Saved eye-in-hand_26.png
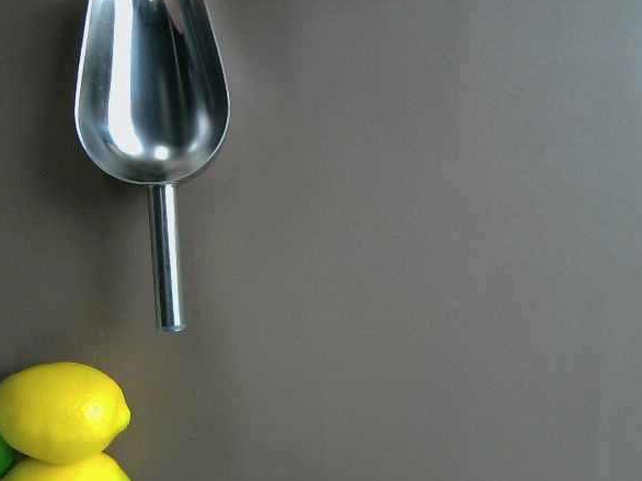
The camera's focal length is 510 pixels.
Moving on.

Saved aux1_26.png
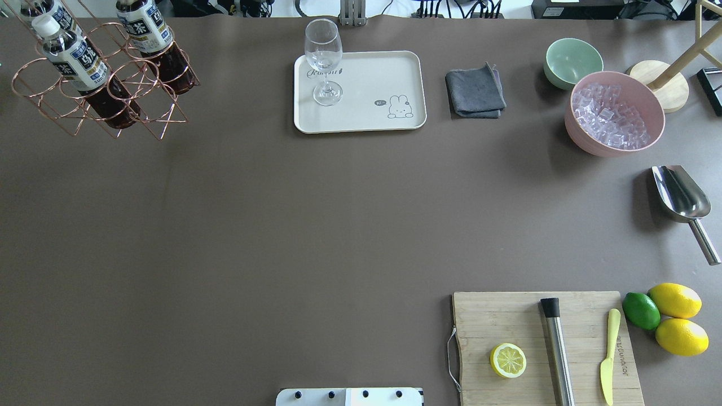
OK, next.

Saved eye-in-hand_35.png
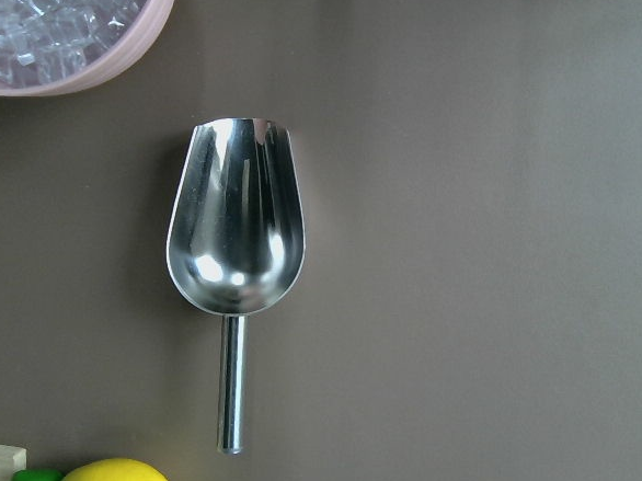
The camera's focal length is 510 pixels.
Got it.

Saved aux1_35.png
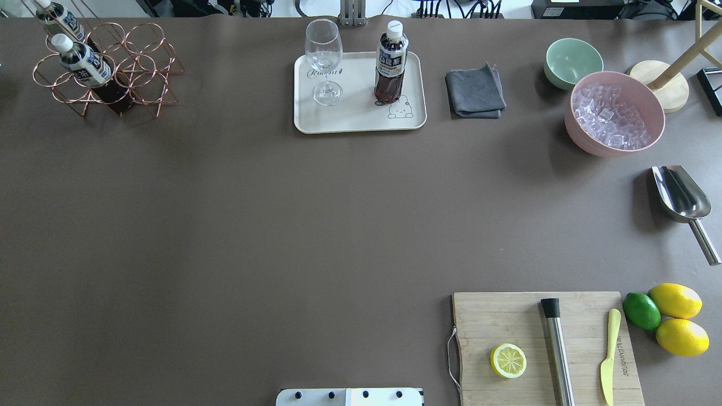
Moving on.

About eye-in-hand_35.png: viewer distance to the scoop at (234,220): 380 millimetres
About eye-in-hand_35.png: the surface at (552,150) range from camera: 382 millimetres
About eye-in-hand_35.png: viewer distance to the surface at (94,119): 394 millimetres
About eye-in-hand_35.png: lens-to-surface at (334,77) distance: 385 millimetres
